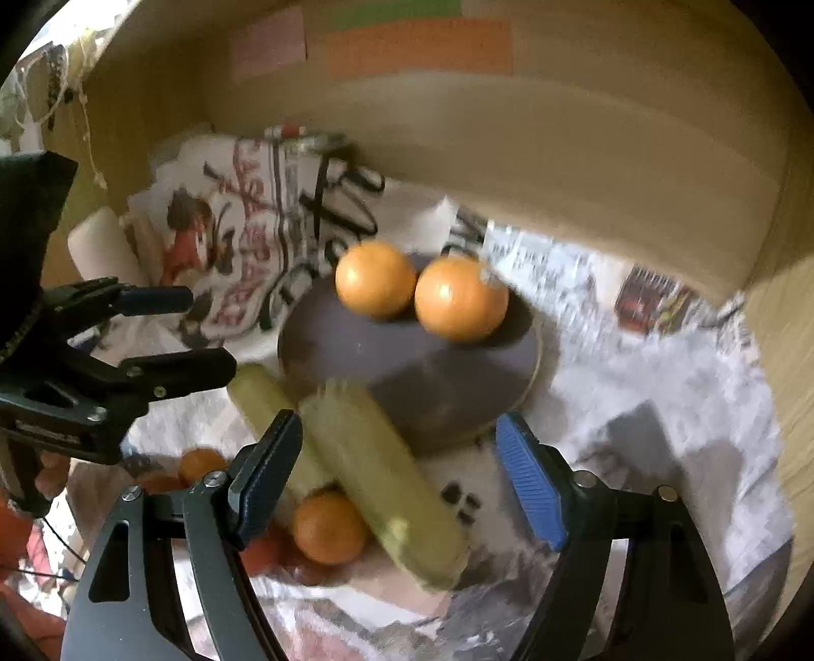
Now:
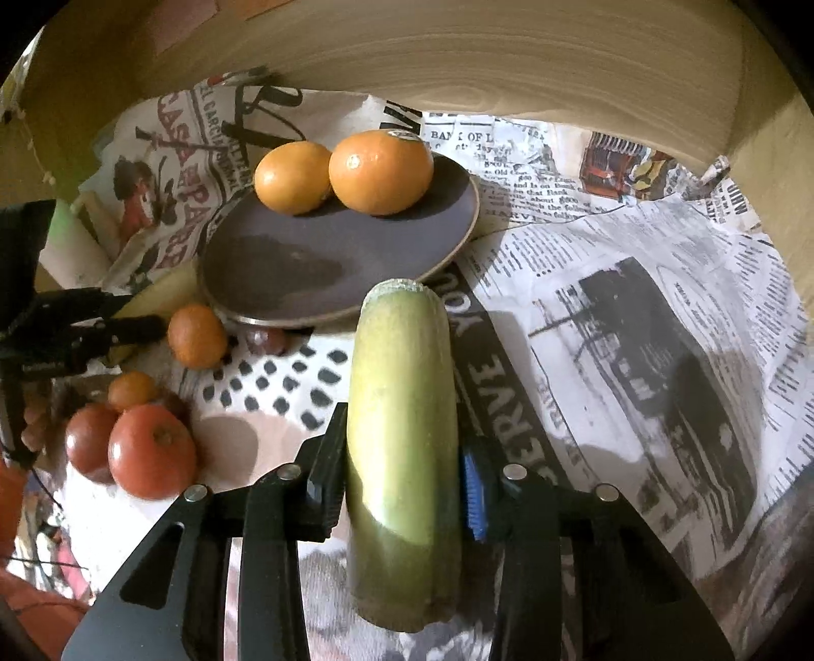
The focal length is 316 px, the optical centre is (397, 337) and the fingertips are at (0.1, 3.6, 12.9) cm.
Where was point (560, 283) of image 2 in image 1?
[593, 423]
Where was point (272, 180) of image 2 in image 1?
[356, 281]
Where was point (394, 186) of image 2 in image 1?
[476, 324]
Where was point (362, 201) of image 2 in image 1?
[446, 329]
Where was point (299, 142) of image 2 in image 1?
[378, 238]
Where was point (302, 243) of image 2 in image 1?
[380, 353]
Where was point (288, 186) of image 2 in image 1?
[372, 292]
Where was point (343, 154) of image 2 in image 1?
[434, 281]
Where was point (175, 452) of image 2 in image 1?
[271, 544]
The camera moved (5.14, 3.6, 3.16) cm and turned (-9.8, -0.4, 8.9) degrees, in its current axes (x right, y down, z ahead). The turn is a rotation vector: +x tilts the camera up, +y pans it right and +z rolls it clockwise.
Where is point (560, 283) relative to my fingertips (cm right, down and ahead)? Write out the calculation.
In image 1: (593, 423)
Lens distortion: too large to triangulate
Depth ≈ 15.1 cm
Right of the camera ≈ 8.8 cm
Down from the camera ≈ -2.9 cm
From the fingertips = (right, down, depth) - fingertips = (8.8, -2.9, 15.1) - (0.1, 3.6, 12.9) = (8.7, -6.5, 2.2) cm
Would the fingertips close on that exact spot? no
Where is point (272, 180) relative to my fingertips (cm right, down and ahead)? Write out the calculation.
In image 1: (356, 281)
Lens distortion: too large to triangulate
Depth ≈ 18.8 cm
Right of the camera ≈ -8.7 cm
Down from the camera ≈ -10.9 cm
From the fingertips = (right, down, depth) - fingertips = (-8.7, -10.9, 18.8) - (0.1, 3.6, 12.9) = (-8.8, -14.5, 5.9) cm
Would the fingertips close on that exact spot? no
